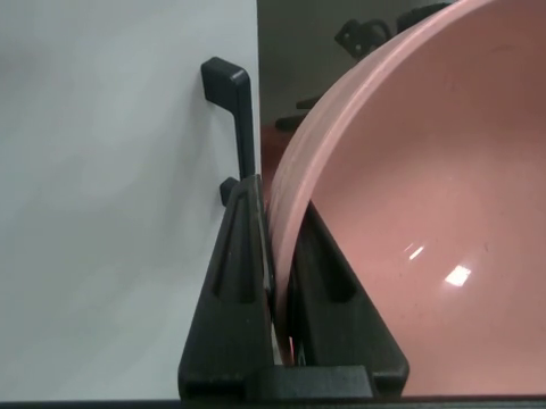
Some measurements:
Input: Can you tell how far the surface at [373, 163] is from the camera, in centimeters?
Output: Estimated at 13.4cm.
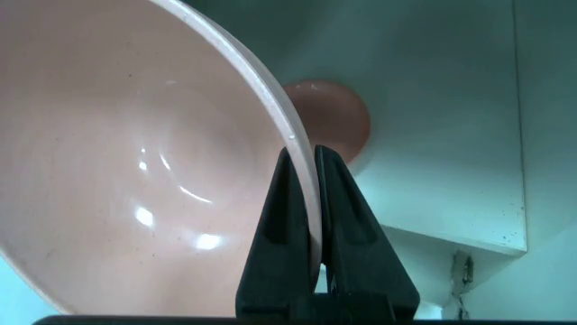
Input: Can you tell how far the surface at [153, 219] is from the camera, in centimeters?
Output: Estimated at 17.8cm.
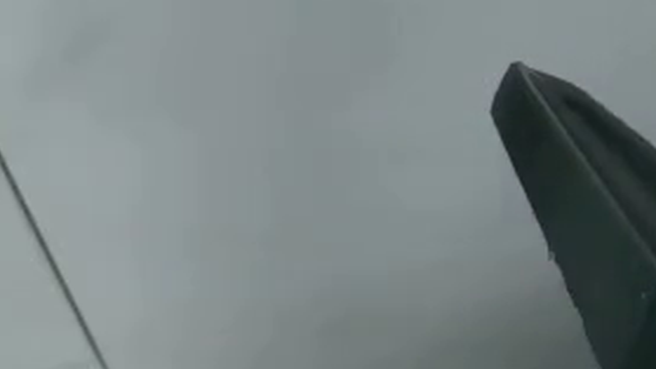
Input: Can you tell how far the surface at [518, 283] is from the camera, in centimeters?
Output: Estimated at 48.3cm.
